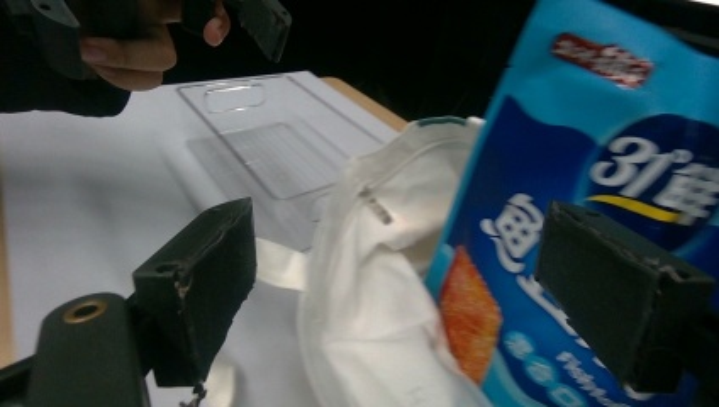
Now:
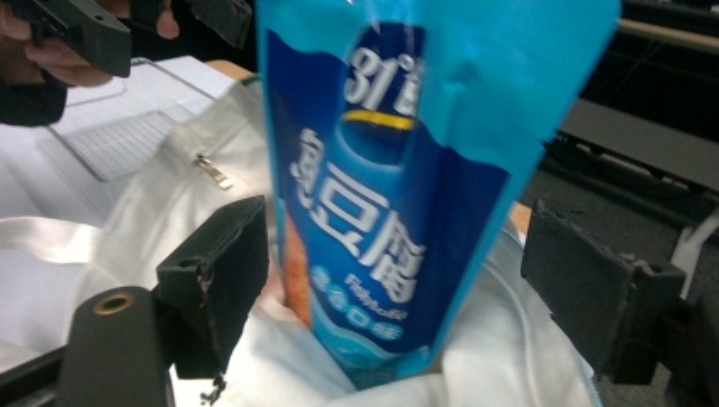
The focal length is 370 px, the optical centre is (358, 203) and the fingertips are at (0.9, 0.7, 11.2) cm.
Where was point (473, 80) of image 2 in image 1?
out of view
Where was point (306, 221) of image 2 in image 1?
[508, 285]
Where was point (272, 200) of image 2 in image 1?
[431, 244]
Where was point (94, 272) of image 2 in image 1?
[307, 300]
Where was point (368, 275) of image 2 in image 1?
[591, 359]
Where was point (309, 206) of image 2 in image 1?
[517, 271]
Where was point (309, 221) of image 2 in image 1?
[513, 286]
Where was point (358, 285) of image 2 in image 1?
[576, 366]
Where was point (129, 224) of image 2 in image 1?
[322, 254]
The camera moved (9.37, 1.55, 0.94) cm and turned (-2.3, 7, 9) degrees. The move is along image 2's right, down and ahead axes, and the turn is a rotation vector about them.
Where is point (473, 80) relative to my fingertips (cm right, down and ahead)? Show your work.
Match in image 1: out of view, so can't triangulate
Depth ~ 11.8 cm
Right of the camera = (x - centre x) * depth / focal length = (473 - 358) * 11.8 / 370 = 3.7 cm
Down from the camera = (y - centre y) * depth / focal length = (80 - 203) * 11.8 / 370 = -3.9 cm
Offset = (right, down, depth) - fingertips = (3.7, -3.9, 11.8) - (0.9, 0.7, 11.2) = (2.8, -4.6, 0.6) cm
Is that point where the fingertips would close? no
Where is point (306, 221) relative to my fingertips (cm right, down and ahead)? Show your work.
Match in image 1: (508, 285)
Lens distortion: small
Corrected for the turn = (508, 285) rotated by (2.3, -7, -9) degrees = (466, 247)
Shift in x = 466 - 306 = 160 px
Pixels from centre = 466 - 358 = 108 px
Depth = (focal length * move right - pixels from centre * move ahead) / shift = (370 * 9.37 - 108 * 0.94) / 160 = (3466.9 - 101.52) / 160 = 3365.38 / 160 = 21.0 cm
Right of the camera = (x - centre x) * depth / focal length = (306 - 358) * 21.0 / 370 = -3.0 cm
Down from the camera = (y - centre y) * depth / focal length = (221 - 203) * 21.0 / 370 = 1.0 cm
Offset = (right, down, depth) - fingertips = (-3.0, 1.0, 21.0) - (0.9, 0.7, 11.2) = (-3.9, 0.3, 9.8) cm
Is that point where the fingertips would close? no
